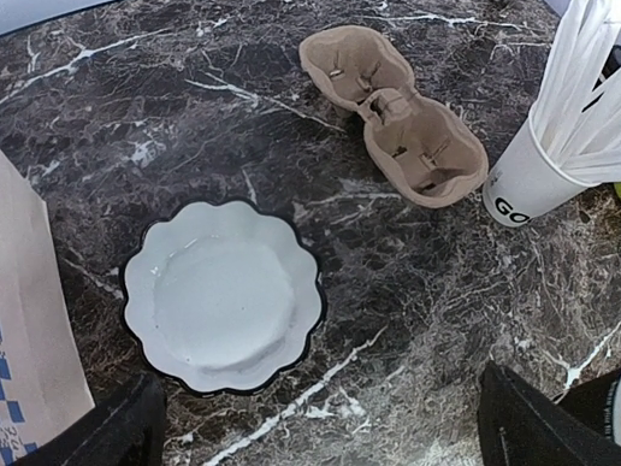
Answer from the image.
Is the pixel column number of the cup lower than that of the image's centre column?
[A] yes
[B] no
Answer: B
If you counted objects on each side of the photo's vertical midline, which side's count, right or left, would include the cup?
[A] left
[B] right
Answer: B
